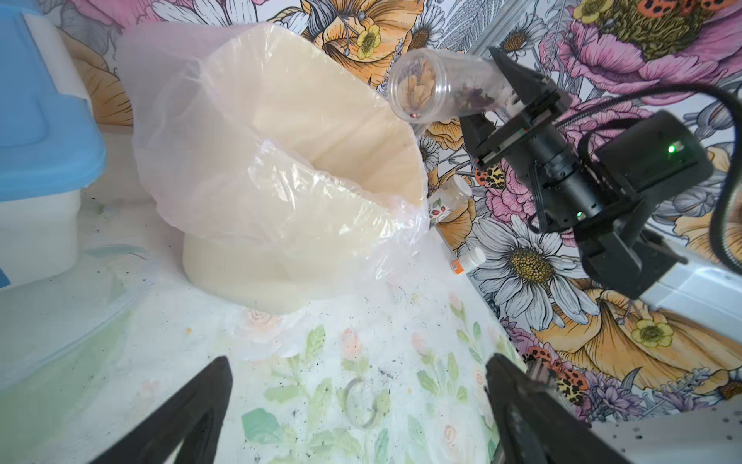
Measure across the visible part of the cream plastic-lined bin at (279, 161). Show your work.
Real size ≈ 28.4 cm
Edge pixels: (141, 181), (411, 132)
Apparent size = √((411 − 141)² + (181 − 132)²) = 274 px
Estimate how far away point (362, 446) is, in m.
0.35
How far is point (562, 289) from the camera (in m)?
0.67
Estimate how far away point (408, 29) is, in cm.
57.2
